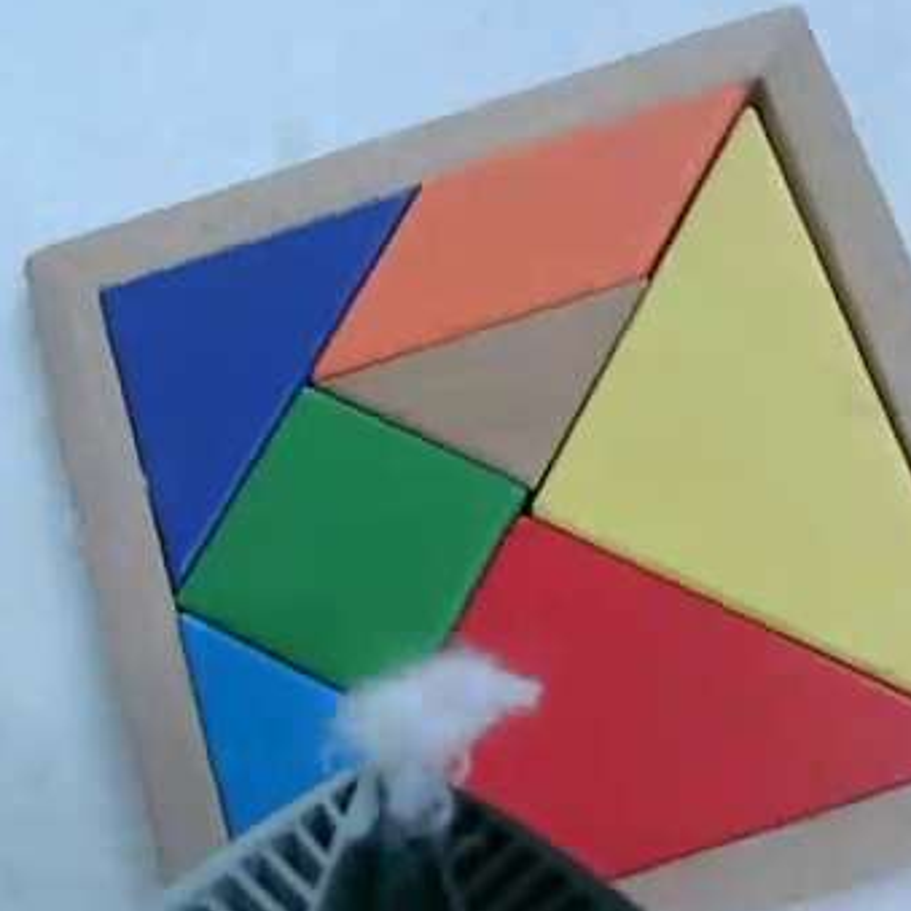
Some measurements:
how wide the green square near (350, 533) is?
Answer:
35 mm
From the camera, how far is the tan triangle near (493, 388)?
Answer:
169 mm
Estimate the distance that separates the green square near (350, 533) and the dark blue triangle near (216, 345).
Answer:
35 mm
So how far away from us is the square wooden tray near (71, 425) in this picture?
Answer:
177 mm
